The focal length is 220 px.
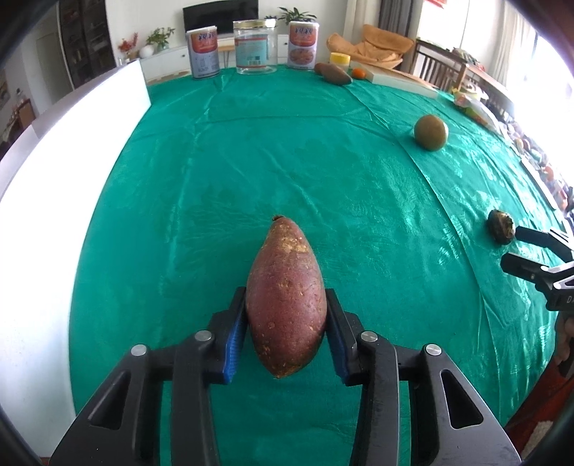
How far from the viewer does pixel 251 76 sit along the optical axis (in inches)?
13.84

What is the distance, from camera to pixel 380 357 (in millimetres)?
64

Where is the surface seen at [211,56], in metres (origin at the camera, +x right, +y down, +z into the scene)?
(-0.149, -0.373, 0.324)

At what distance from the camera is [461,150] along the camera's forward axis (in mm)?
247

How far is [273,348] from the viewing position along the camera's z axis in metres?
0.081

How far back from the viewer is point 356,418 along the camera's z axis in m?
0.088

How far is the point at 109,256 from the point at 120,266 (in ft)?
0.058

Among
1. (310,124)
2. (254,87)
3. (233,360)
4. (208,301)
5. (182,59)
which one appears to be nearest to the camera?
(233,360)

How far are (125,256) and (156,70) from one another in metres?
2.950

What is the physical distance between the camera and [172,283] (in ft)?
0.425

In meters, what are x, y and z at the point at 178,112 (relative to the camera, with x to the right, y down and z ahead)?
(-0.156, -0.186, 0.264)

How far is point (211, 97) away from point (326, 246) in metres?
0.306

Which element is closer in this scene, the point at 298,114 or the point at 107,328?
the point at 107,328

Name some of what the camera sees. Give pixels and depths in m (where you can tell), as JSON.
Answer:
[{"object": "glass jar", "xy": [255, 46]}, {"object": "white board", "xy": [89, 118]}, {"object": "reddish-brown sweet potato", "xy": [287, 297], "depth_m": 0.089}, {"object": "green tablecloth", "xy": [251, 161], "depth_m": 0.195}]

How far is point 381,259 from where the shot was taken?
144 mm

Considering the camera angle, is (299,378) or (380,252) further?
(380,252)

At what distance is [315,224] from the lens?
6.21 inches

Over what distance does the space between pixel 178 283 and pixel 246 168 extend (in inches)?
4.50
